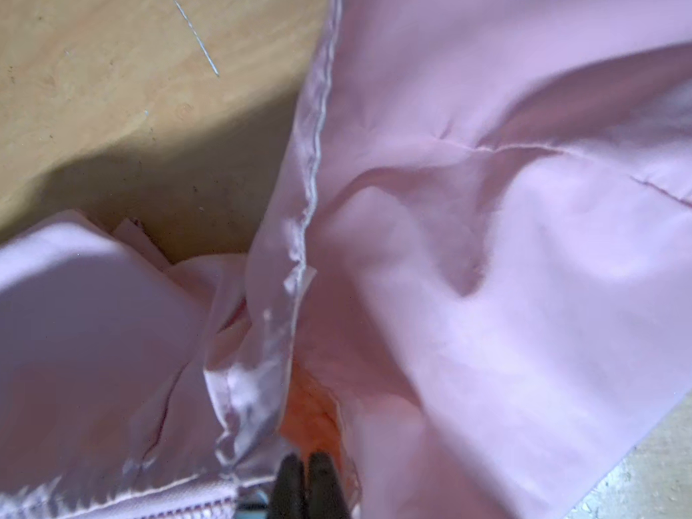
Which sits closer to the camera, the surface at 119,153 or the surface at 653,420, in this frame? Answer: The surface at 653,420
Checking: how far is the surface at 591,298 from my camera right now? Answer: 20.2 centimeters
the surface at 562,279 further than 40 centimeters from cam Answer: Nope
Let me know the depth of the surface at 493,408. Answer: 22.2 centimeters
